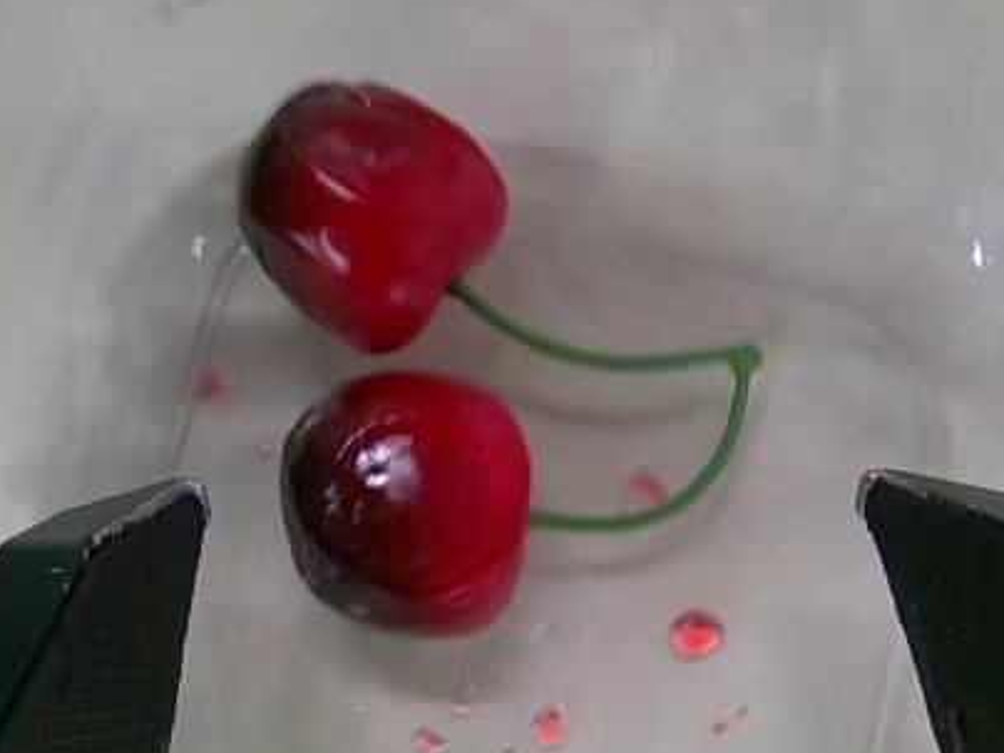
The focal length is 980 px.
What's the grasp width for the red cherry at (x=369, y=200)?
=> The breadth of the red cherry at (x=369, y=200) is about 2.7 centimetres.
